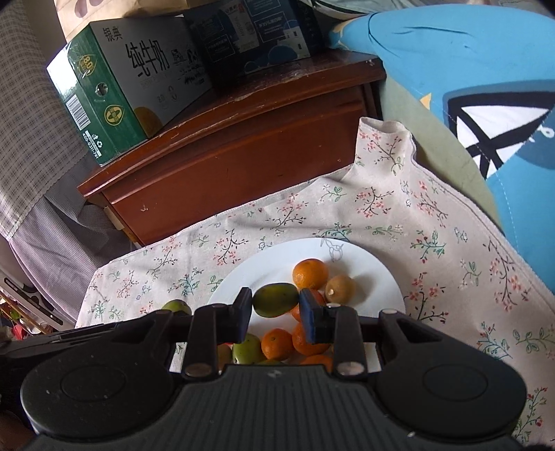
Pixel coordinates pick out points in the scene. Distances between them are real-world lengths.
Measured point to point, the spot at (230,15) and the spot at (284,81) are 0.288 m apart.
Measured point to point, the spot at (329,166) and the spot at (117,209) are 0.362 m apart.
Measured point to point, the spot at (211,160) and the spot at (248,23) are 0.303 m apart.
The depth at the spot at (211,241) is 0.361 m.
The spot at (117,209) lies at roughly 0.396 m from the camera.
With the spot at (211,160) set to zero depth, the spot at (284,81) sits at -0.080 m.
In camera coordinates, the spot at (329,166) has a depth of 0.358 m.
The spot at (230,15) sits 0.365 m from the camera.
